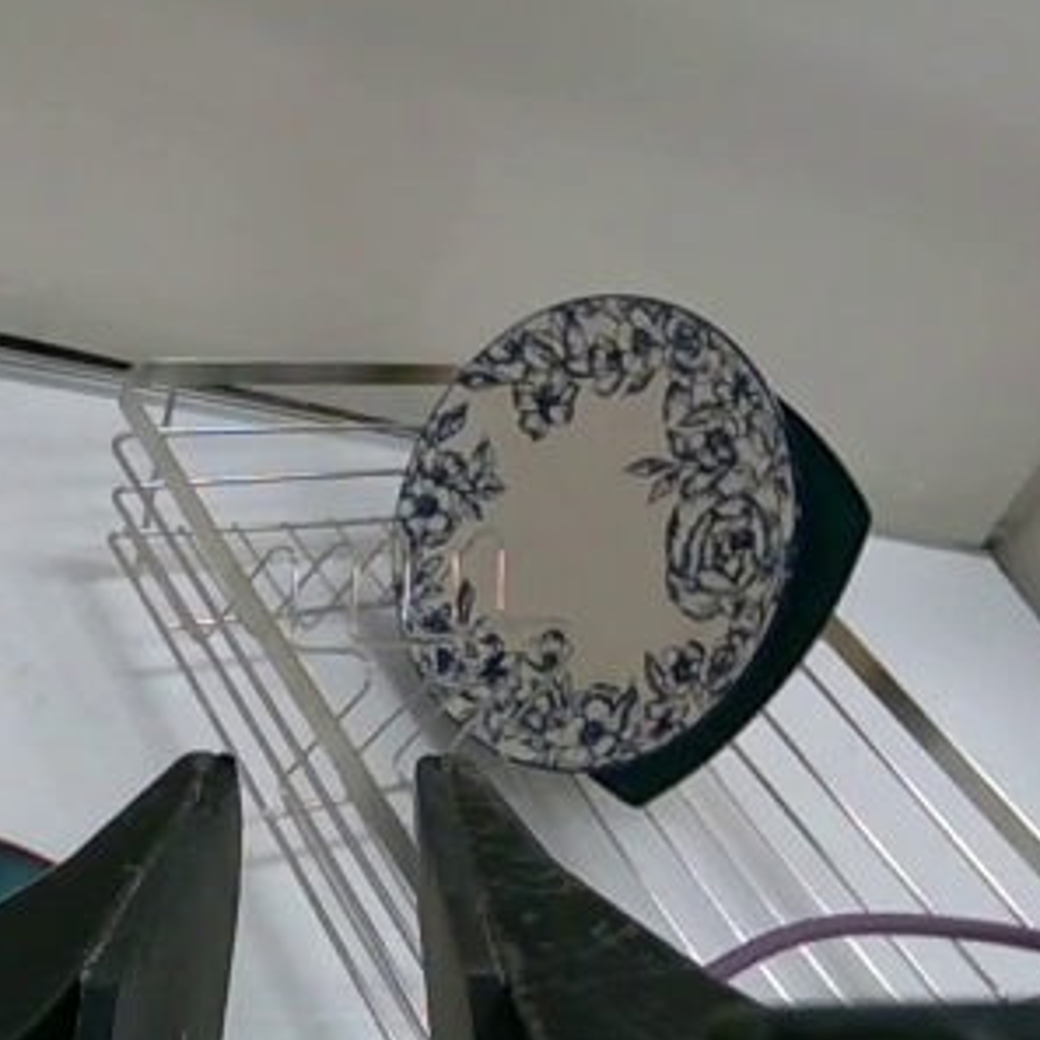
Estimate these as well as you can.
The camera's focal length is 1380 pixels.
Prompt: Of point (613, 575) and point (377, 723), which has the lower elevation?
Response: Point (377, 723).

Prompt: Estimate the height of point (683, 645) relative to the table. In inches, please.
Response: 4.6 inches.

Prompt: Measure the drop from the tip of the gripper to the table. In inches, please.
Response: 13.1 inches.

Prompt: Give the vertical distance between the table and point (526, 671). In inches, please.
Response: 2.2 inches.

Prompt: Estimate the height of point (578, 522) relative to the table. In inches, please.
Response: 4.6 inches.

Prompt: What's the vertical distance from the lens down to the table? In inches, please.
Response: 17.2 inches.

